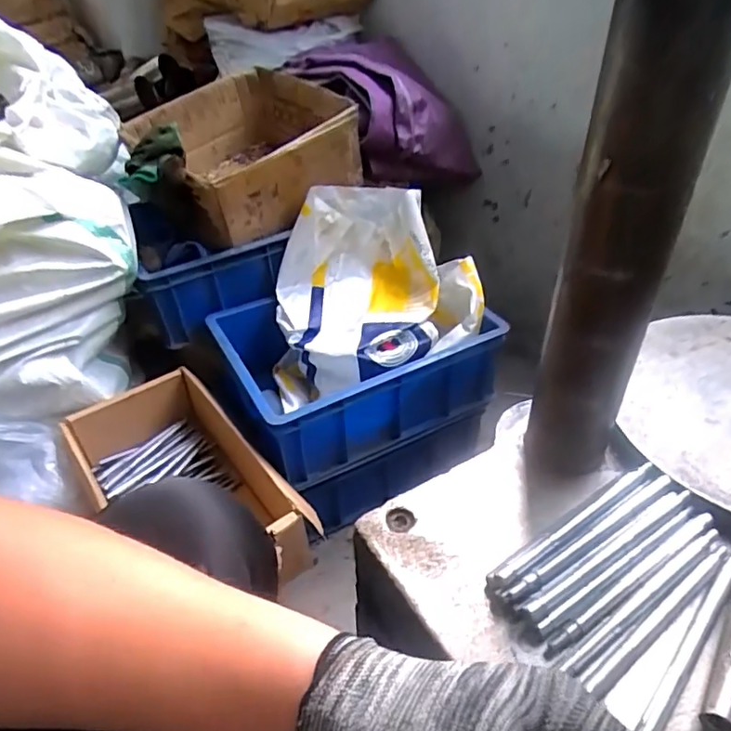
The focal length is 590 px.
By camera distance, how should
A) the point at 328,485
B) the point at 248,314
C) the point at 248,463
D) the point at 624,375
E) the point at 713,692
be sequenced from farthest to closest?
the point at 248,314, the point at 328,485, the point at 248,463, the point at 624,375, the point at 713,692

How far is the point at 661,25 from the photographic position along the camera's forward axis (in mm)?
278

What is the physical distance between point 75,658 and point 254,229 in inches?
28.82

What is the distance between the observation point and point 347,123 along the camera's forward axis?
0.93 meters

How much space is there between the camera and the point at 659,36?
282 mm

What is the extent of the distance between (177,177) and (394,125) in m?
0.40

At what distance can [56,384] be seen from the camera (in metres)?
0.84

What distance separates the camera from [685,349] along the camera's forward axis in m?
0.56

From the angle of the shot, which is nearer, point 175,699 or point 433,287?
point 175,699

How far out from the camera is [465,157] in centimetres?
119.6

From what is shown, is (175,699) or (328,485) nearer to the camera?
(175,699)

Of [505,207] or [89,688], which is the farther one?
[505,207]

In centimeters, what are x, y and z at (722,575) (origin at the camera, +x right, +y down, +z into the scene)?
(24.0, 14.1, 39.4)

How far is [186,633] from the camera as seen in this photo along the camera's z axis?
27.8 centimetres

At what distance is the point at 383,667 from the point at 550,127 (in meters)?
1.10

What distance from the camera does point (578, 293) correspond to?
1.253 feet

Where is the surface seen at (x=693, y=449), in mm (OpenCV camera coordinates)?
(259, 66, 463)

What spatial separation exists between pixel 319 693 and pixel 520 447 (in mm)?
310

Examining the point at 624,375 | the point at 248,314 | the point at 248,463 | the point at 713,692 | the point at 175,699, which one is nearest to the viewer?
the point at 175,699

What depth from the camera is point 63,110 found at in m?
0.91

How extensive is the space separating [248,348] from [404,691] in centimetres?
81.1

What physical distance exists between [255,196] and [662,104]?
0.69 meters

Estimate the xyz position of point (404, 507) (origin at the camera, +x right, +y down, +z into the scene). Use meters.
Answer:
(0.030, 0.110, 0.455)
